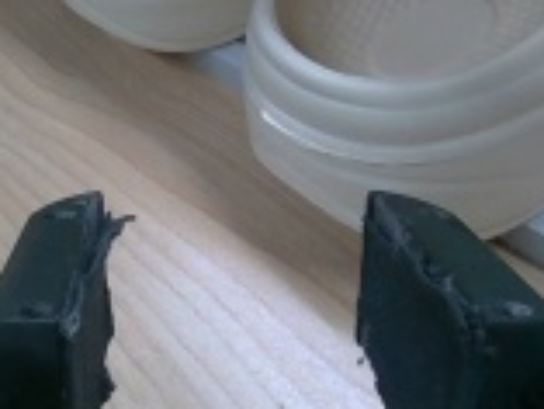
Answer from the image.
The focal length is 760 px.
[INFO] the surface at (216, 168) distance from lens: 10 inches.
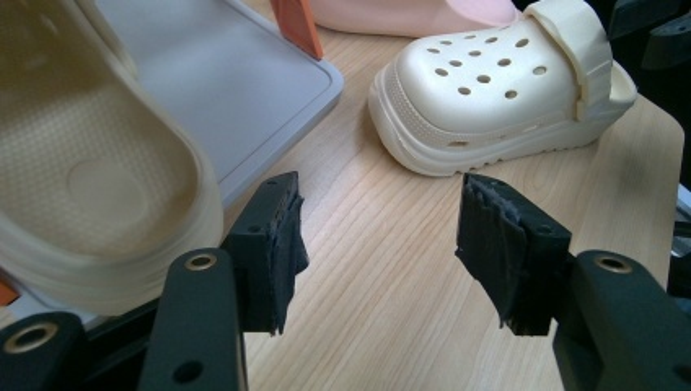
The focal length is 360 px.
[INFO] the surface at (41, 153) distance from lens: 6 inches.
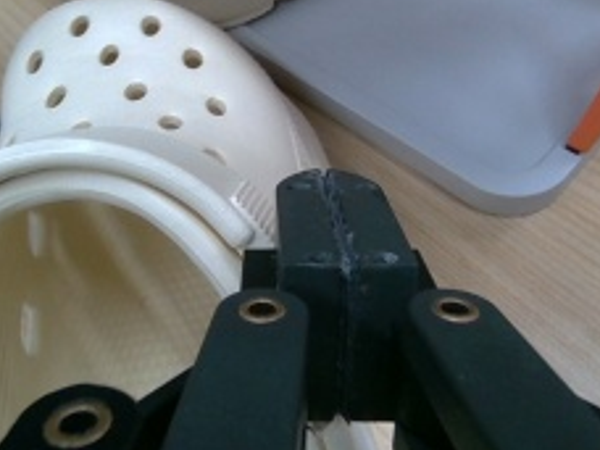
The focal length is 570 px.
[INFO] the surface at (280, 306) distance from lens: 3 inches.
